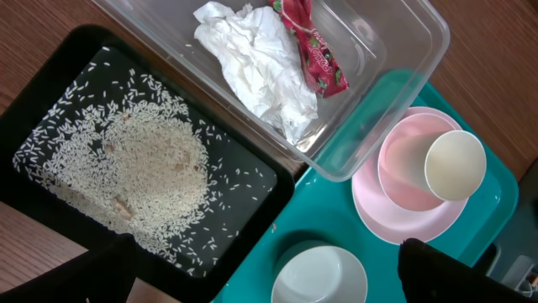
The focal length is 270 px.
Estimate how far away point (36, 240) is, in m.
0.297
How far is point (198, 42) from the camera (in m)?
0.304
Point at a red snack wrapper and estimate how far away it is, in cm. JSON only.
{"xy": [325, 80], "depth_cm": 28.8}
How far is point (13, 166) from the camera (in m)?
0.282
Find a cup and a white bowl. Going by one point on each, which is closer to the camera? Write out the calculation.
Cup: at (435, 161), depth ≈ 30.6 cm
White bowl: at (322, 277), depth ≈ 36.5 cm
Depths: 30.6 < 36.5
Closer: cup
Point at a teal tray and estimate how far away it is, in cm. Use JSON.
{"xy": [318, 217], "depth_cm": 36.0}
